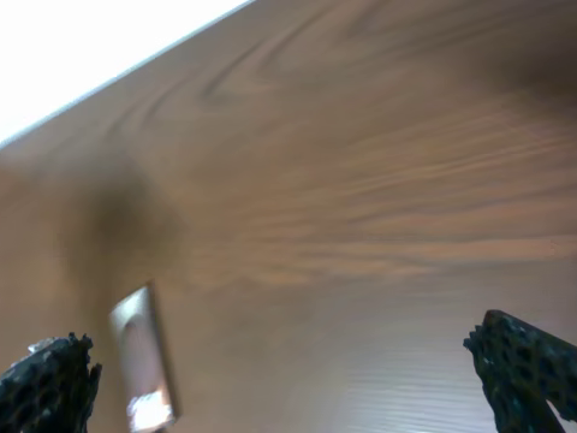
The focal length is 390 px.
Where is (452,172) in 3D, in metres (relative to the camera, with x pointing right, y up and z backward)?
(0.135, 0.036, -0.330)

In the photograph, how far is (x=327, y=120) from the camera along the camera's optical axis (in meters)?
0.399

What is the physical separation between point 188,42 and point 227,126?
16.1 cm

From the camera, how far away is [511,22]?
0.325 meters

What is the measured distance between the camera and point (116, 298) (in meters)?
0.526

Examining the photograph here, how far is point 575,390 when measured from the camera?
0.219 feet

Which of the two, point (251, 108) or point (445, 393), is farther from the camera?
point (251, 108)

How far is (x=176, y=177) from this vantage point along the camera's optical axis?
500mm

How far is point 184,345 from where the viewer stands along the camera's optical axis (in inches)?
17.71

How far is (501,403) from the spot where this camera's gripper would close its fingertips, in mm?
51

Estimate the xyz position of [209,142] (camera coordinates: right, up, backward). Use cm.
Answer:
(-9.8, 9.2, -47.8)

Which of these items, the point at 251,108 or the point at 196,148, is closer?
the point at 251,108

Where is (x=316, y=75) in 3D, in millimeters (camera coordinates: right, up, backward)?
(29, 150, -414)

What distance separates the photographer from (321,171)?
39.2cm

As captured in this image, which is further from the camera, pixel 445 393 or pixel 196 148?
pixel 196 148

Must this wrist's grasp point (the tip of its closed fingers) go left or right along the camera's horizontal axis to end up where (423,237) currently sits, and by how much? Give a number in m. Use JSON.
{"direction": "right", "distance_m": 0.118}

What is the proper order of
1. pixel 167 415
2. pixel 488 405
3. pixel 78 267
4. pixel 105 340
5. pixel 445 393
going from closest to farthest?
pixel 488 405 → pixel 445 393 → pixel 167 415 → pixel 105 340 → pixel 78 267

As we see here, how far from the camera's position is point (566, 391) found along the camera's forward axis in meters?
0.068

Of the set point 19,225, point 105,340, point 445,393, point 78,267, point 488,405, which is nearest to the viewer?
point 488,405

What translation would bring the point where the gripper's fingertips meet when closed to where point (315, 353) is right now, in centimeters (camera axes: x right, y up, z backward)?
(3.0, -9.3, -27.2)

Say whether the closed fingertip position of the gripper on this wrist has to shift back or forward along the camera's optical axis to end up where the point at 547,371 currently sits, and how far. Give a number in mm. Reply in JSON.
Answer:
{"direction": "back", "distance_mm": 21}

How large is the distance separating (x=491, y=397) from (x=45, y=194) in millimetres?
760

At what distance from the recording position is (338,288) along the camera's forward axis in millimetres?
365

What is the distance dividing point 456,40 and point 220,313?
35.3 centimetres

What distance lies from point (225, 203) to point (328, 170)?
0.132 metres

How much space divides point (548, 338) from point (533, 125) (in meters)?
0.282

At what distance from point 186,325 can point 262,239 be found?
0.467 ft
